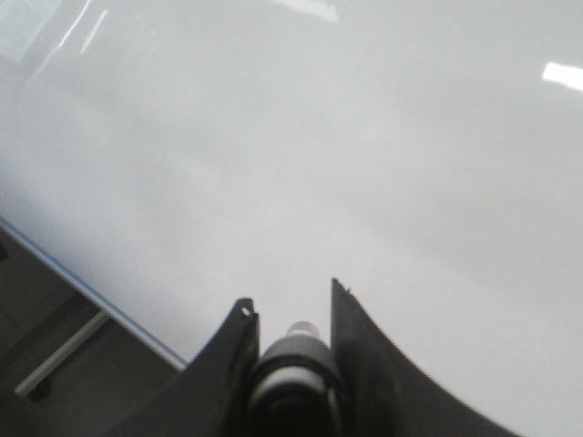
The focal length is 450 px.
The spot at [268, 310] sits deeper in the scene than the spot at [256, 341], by 37.3 cm.
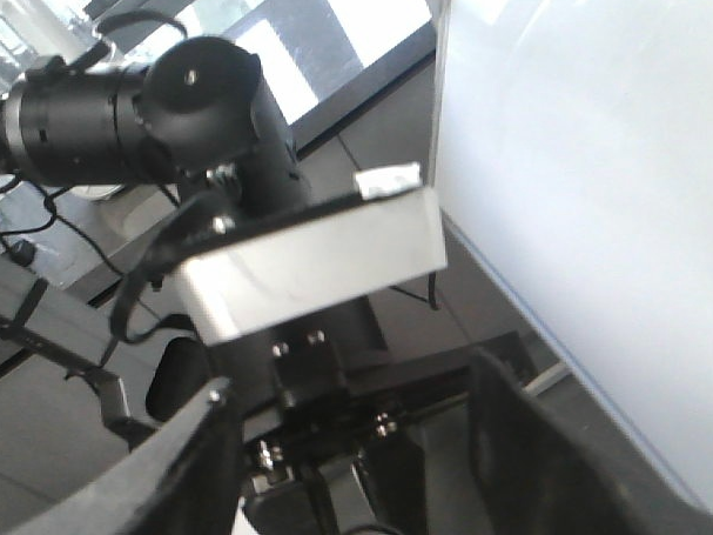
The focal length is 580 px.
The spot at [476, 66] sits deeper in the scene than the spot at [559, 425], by 55.9 cm.
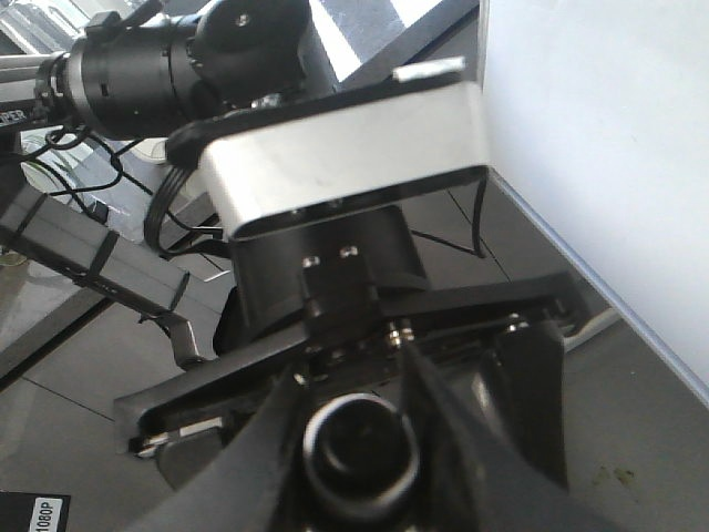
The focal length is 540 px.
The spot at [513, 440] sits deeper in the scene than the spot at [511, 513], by 11.8 cm.
